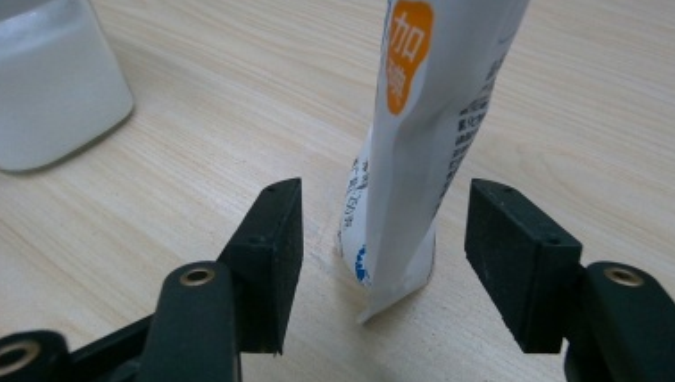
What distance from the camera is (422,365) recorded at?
13.8 centimetres

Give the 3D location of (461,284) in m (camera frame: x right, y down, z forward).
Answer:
(0.051, 0.038, 0.158)

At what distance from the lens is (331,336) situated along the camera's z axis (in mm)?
143

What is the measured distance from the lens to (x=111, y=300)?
0.149 meters

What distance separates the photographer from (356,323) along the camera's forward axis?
14.6 cm

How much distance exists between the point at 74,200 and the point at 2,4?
0.079 metres

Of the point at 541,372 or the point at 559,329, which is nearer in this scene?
the point at 559,329

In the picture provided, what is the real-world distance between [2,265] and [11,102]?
65mm

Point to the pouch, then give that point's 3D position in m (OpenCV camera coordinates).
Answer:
(431, 131), at (0.017, -0.011, 0.068)

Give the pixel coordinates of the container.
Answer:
(38,77)

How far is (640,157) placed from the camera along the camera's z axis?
21.0 cm

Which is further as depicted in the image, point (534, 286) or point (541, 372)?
point (541, 372)

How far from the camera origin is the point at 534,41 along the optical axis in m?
0.283

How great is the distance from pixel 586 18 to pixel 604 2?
0.150 ft

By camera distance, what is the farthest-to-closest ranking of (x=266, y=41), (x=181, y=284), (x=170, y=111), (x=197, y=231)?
(x=266, y=41) > (x=170, y=111) > (x=197, y=231) > (x=181, y=284)

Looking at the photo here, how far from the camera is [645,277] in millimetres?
63

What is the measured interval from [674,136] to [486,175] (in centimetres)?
13.1

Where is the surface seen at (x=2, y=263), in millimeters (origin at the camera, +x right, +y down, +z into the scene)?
(-130, 28, 156)

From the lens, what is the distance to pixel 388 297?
12.5cm
